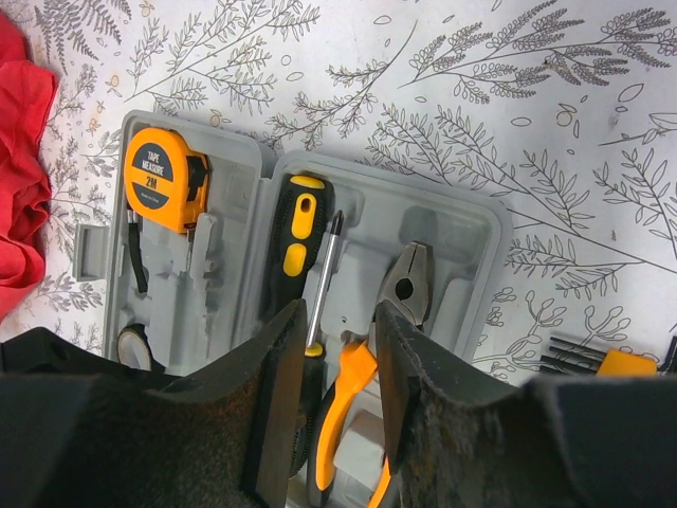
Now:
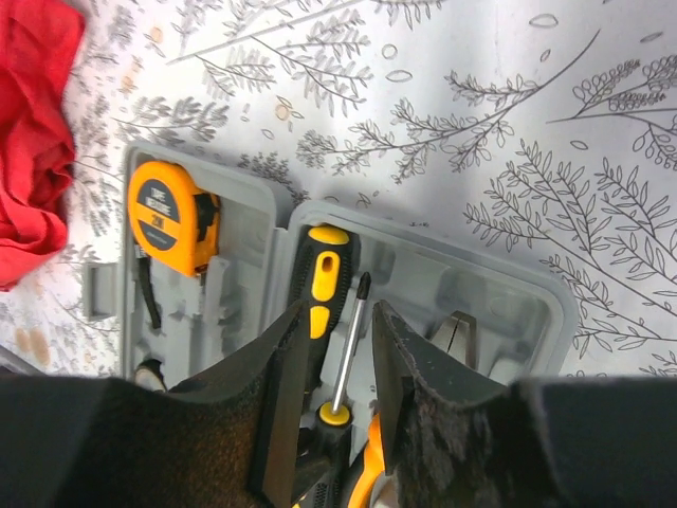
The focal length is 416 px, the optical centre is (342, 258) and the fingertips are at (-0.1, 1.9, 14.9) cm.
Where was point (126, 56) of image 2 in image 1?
[91, 102]
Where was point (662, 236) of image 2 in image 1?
[486, 152]
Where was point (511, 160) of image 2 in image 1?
[379, 120]
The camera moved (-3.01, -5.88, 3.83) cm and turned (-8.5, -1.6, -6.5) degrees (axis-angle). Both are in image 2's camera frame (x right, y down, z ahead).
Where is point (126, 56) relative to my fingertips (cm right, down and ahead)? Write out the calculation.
Match in image 1: (91, 102)
Lens distortion: small
Corrected for the turn = (91, 102) rotated by (8.5, 1.6, 6.5) degrees = (112, 1)
Parallax in y = 1 − 56 = -55 px
Pixels from centre = 1 − 258 = -257 px
Depth = (focal length × move down − pixels from centre × move ahead) ÷ parallax = (416 × (-5.88) − (-257) × 3.83) ÷ (-55) = (-2446.08 − (-984.31)) ÷ (-55) = -1461.77 ÷ (-55) = 26.6 cm
Right of the camera ≈ -14.0 cm
Down from the camera ≈ -13.2 cm
From the fingertips = (right, down, depth) − fingertips = (-14.0, -13.2, 26.6) − (-0.1, 1.9, 14.9) = (-13.9, -15.1, 11.7) cm
Between the fingers? no
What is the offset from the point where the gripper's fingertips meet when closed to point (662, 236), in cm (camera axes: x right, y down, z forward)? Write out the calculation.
Match in image 1: (486, 152)
Lens distortion: small
Corrected for the turn = (486, 152) rotated by (8.5, 1.6, 6.5) degrees = (522, 101)
Parallax in x = 522 − 662 = -140 px
Pixels from centre = 522 − 342 = 180 px
Depth = (focal length × move right − pixels from centre × move ahead) ÷ parallax = (416 × (-3.01) − 180 × 3.83) ÷ (-140) = (-1252.16 − 689.4) ÷ (-140) = -1941.56 ÷ (-140) = 13.9 cm
Right of the camera ≈ 10.9 cm
Down from the camera ≈ -0.8 cm
From the fingertips = (right, down, depth) − fingertips = (10.9, -0.8, 13.9) − (-0.1, 1.9, 14.9) = (11.0, -2.7, -1.0) cm
Between the fingers? no
